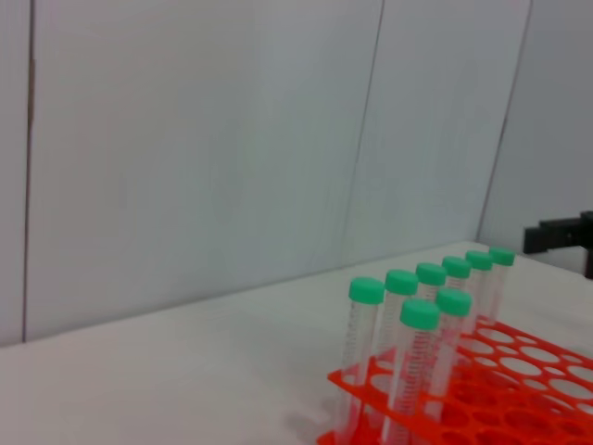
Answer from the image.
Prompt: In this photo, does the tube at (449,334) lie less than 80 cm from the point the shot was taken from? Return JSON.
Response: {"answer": true}

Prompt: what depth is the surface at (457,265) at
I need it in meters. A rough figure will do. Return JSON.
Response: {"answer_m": 0.41}

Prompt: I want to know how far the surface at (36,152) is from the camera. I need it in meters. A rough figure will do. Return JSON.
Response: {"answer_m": 0.41}

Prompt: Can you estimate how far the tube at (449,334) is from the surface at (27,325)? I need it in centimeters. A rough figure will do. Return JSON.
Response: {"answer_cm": 32}

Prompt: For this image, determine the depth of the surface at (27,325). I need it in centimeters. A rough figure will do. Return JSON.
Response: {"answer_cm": 44}

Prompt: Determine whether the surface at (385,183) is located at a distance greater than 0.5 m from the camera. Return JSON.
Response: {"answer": true}

